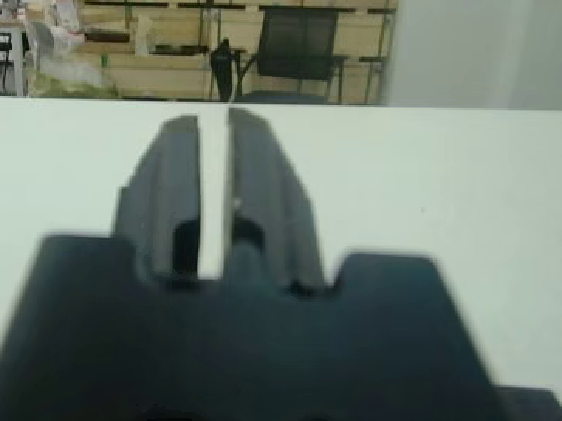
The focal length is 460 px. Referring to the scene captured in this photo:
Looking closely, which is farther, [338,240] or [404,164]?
[404,164]

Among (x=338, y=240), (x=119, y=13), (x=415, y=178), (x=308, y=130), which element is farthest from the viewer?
(x=119, y=13)

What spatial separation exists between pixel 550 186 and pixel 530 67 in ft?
8.258

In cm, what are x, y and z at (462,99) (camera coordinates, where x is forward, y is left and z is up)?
(261.8, -97.4, 60.9)

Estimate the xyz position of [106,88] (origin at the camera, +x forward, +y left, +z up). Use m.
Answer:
(2.312, 0.938, 0.653)

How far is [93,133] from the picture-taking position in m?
0.446

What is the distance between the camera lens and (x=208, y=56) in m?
2.487

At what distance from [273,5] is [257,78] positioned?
0.415 metres

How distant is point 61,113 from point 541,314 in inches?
19.64

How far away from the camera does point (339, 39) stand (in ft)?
8.391

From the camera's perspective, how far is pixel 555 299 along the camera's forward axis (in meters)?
0.247

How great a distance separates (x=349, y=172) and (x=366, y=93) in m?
2.383

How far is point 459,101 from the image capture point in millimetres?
2622

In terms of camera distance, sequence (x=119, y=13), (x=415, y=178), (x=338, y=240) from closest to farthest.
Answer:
(x=338, y=240)
(x=415, y=178)
(x=119, y=13)

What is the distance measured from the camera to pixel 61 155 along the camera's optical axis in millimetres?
377

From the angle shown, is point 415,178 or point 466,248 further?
point 415,178

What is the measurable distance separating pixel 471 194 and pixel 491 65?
98.64 inches

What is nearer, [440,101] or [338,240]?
[338,240]

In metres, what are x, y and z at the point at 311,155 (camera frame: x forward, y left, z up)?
(0.439, -0.029, 0.052)

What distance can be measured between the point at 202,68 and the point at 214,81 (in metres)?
0.112

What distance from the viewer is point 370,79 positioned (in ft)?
8.626

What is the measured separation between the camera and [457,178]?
41.3 centimetres

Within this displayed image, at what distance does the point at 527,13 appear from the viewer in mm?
2474
